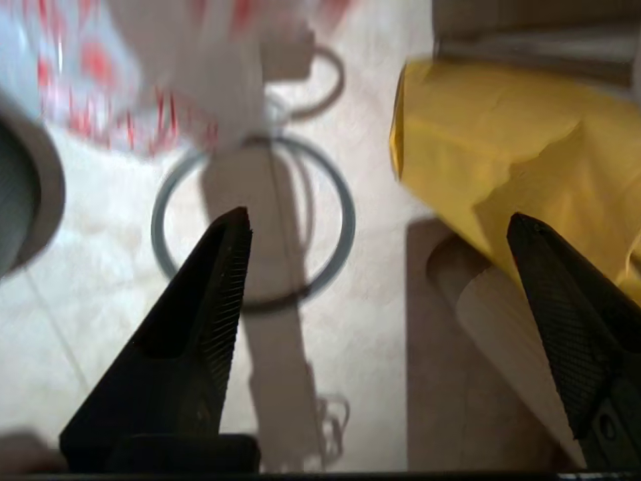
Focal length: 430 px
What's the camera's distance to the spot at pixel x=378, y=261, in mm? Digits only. 635
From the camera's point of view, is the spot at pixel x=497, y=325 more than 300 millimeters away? Yes.
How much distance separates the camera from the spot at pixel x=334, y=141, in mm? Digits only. 529
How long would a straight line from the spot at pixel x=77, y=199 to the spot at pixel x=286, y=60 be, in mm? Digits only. 280
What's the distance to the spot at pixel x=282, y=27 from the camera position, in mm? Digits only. 453
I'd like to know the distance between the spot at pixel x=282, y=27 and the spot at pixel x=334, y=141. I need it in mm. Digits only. 140
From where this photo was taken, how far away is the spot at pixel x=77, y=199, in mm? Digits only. 495
